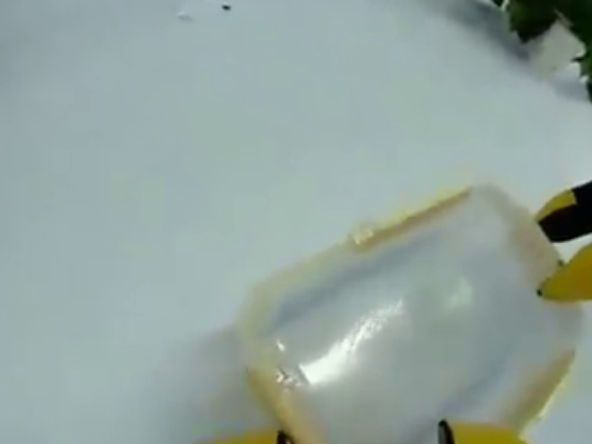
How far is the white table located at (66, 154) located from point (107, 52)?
~12.0 centimetres.
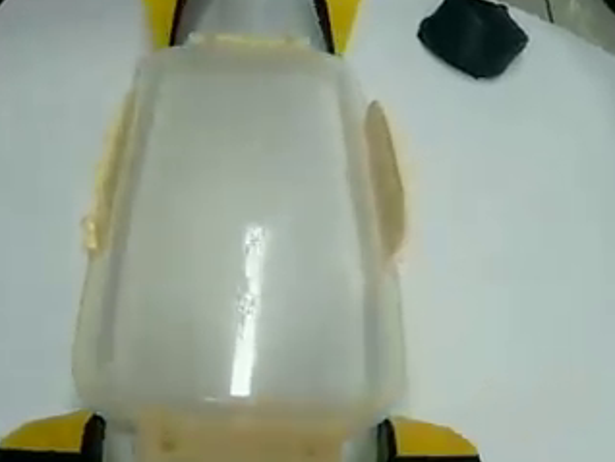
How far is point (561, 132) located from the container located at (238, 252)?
~22.5 centimetres.
